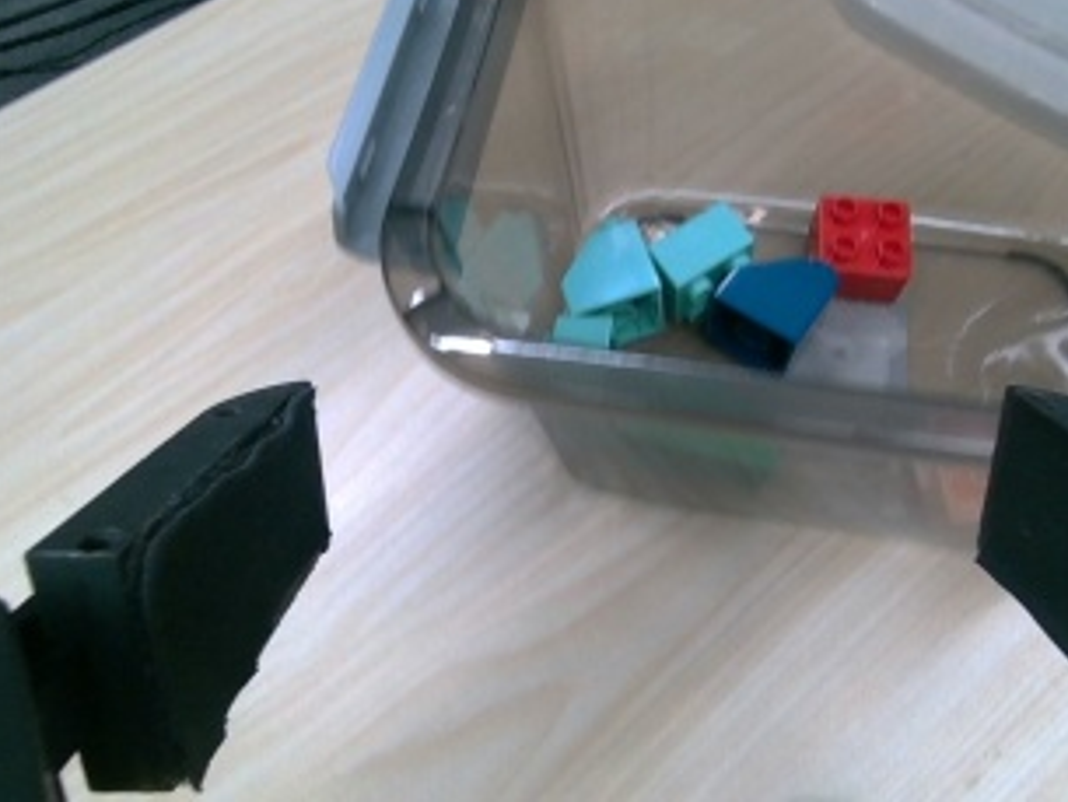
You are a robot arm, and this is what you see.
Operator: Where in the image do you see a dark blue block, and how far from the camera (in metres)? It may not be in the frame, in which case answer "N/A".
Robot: [772, 306], 0.248 metres
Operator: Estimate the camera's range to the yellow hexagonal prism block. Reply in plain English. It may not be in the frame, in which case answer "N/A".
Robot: N/A
